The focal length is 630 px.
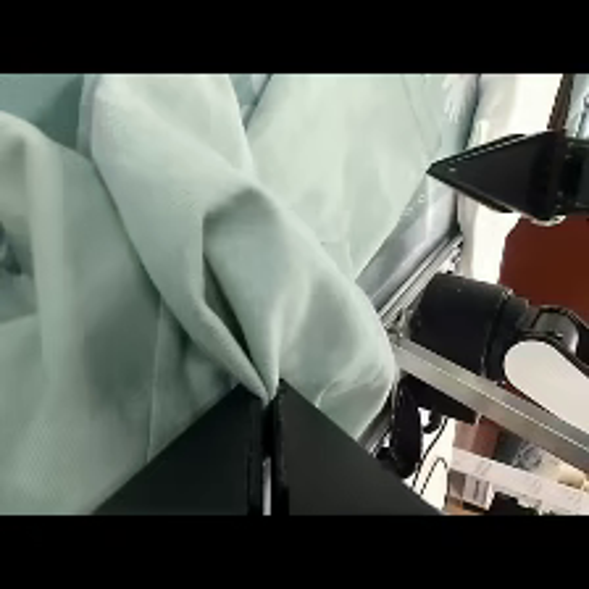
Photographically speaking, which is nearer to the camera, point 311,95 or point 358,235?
point 311,95

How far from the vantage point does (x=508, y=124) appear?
0.637 meters

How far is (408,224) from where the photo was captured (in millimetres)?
580

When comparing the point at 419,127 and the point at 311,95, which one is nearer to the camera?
the point at 311,95

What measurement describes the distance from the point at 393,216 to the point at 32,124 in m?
0.340

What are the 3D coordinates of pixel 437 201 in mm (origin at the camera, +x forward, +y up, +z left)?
(638, 105, -165)

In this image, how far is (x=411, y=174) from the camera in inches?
20.65

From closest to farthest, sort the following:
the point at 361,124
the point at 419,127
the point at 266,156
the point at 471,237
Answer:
the point at 266,156 → the point at 361,124 → the point at 419,127 → the point at 471,237

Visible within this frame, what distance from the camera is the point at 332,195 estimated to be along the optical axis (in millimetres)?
408

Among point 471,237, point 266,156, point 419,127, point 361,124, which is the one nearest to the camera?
point 266,156

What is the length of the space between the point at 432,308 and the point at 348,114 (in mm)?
265

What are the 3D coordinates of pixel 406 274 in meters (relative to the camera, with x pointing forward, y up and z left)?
(0.602, 0.029, -0.126)

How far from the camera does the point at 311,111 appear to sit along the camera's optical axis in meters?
0.361

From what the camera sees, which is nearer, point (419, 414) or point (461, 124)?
point (461, 124)

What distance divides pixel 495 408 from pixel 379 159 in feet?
0.687

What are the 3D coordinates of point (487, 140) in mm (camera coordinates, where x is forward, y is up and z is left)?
(639, 166, -216)

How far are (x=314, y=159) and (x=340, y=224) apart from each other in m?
0.067

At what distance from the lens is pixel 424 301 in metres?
0.619

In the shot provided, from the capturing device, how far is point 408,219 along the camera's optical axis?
577 millimetres

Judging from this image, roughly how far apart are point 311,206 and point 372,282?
6.53 inches

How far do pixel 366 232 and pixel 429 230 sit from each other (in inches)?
7.53

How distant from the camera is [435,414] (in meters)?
0.876

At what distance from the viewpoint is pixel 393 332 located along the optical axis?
568mm
